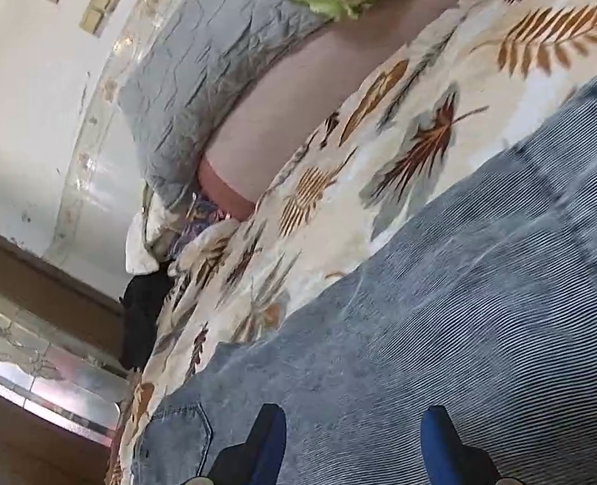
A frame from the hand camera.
Seen from the camera, the jeans near (531, 322) lies at a depth of 4.9 inches.
Point (59, 367) and the grey pillow near (217, 58) differ in depth, and the closer of them is the grey pillow near (217, 58).
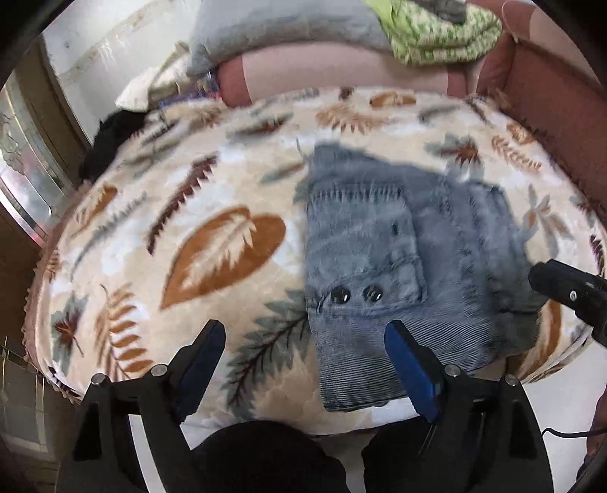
Seen from the camera, the leaf-patterned blanket near (213, 242) lies at a depth of 9.8 inches.
The blue denim pants near (401, 265) and point (483, 190) differ in depth, and the closer of them is the blue denim pants near (401, 265).
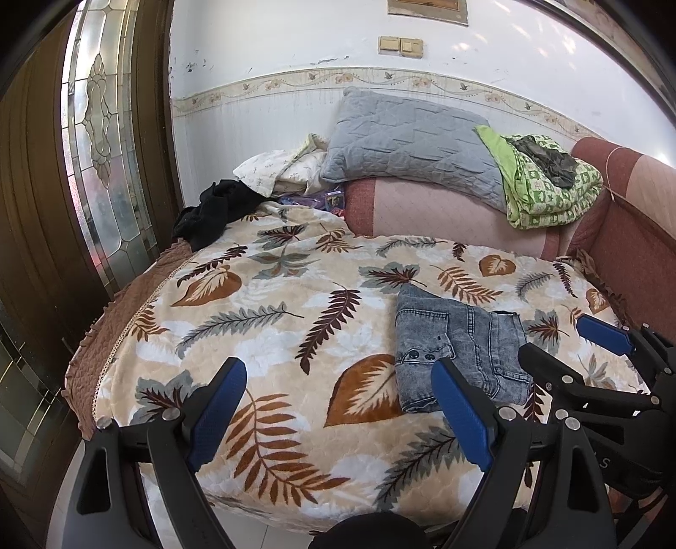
Seen from the camera, the grey pillow near (406, 144) lies at a depth of 26.3 inches.
Point (303, 366) and the leaf-patterned blanket near (271, 304) differ in depth, and the closer of them is point (303, 366).
